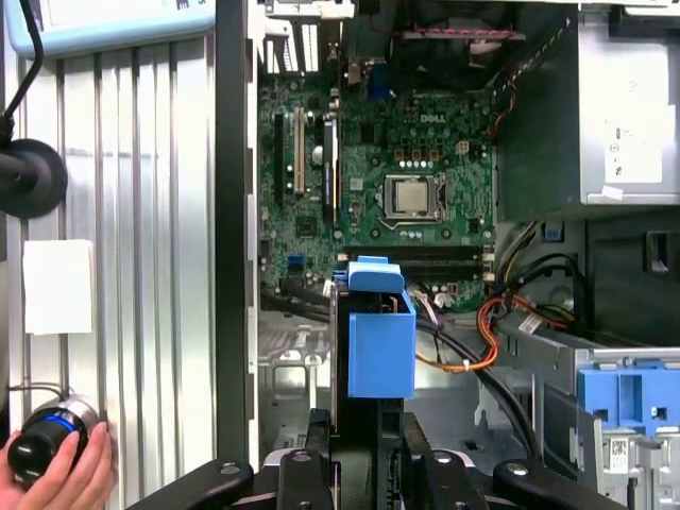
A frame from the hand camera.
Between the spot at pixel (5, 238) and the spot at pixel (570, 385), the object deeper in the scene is the spot at pixel (5, 238).
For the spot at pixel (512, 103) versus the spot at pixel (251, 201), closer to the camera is the spot at pixel (251, 201).
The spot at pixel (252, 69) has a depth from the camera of 28.4 centimetres.
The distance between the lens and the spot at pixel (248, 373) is 28.0 centimetres.
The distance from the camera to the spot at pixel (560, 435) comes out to 31.4 centimetres.
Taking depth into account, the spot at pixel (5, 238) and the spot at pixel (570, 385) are 56.5 centimetres apart.
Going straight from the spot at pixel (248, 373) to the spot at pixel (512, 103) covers 35.0 centimetres.
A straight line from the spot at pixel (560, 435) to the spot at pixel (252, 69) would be 34.7 centimetres long.
